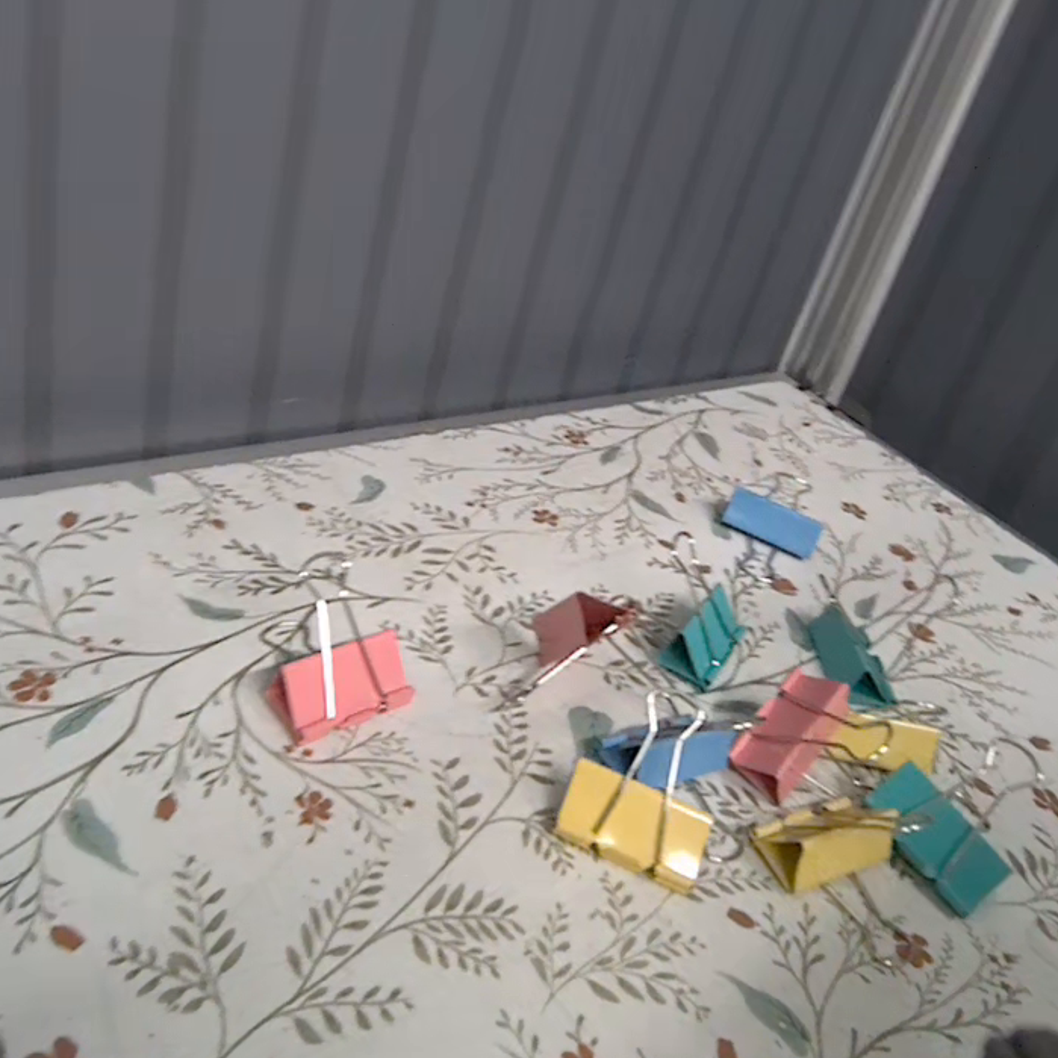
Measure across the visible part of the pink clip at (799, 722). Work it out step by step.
Real size ≈ 5.1 cm
Edge pixels: (755, 780), (832, 681)
Size in pixels = √((832 − 755)² + (780 − 681)²) = 125 px
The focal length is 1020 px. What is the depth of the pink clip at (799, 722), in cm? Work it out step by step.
Depth = focal length × real size ÷ size in pixels = 1020 × 5.1 ÷ 125 = 41.6 cm
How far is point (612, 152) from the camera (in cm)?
59.1
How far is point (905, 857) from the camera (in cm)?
38.7
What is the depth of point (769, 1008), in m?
0.32
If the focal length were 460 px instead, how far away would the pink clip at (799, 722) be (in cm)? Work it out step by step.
Depth = focal length × real size ÷ size in pixels = 460 × 5.1 ÷ 125 = 18.8 cm
